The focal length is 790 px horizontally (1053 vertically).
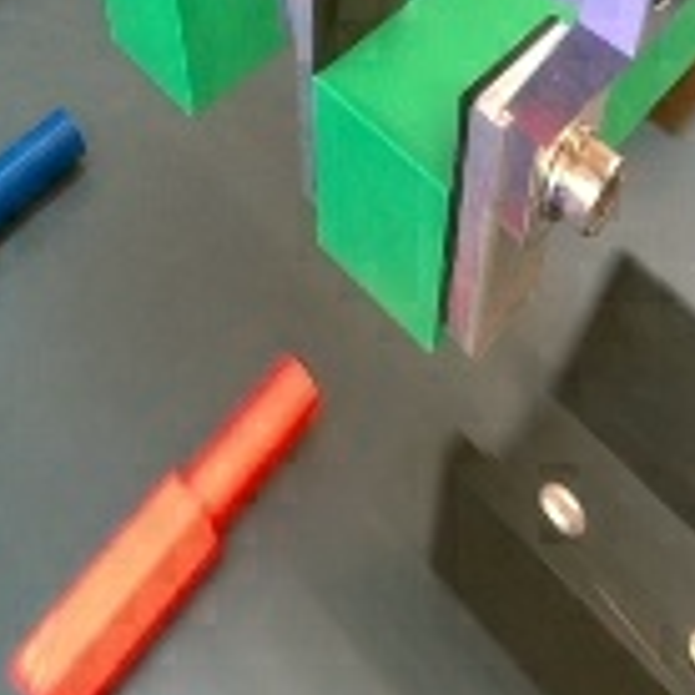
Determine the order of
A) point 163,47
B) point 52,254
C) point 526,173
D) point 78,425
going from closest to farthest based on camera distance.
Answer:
1. point 526,173
2. point 163,47
3. point 78,425
4. point 52,254

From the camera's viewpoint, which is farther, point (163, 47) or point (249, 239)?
point (249, 239)

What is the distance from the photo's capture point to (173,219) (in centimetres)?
29.0

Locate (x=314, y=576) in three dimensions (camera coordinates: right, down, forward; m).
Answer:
(-0.009, 0.050, 0.229)

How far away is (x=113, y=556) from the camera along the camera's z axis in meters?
0.21

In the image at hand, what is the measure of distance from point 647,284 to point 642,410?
2.8 centimetres

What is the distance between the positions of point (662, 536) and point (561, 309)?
7.0 cm

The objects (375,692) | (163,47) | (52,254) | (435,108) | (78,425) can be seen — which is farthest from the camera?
(52,254)

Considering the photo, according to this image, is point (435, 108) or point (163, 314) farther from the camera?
point (163, 314)

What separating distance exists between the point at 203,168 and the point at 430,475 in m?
0.13

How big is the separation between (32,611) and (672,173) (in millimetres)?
252

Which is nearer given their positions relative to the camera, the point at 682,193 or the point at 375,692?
the point at 375,692

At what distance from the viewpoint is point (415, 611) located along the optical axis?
224 millimetres

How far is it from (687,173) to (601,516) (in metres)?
0.13

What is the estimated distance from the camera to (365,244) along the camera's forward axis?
149 millimetres

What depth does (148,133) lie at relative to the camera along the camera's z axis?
310mm

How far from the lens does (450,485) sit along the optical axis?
195 millimetres

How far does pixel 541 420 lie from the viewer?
244mm

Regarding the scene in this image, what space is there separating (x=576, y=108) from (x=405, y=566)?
139 mm

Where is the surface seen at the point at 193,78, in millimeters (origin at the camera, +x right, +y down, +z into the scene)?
(-34, -45, 180)

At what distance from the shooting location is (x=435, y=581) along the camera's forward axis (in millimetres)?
228

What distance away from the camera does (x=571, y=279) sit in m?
0.28

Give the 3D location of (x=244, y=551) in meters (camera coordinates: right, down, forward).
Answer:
(-0.030, 0.045, 0.232)
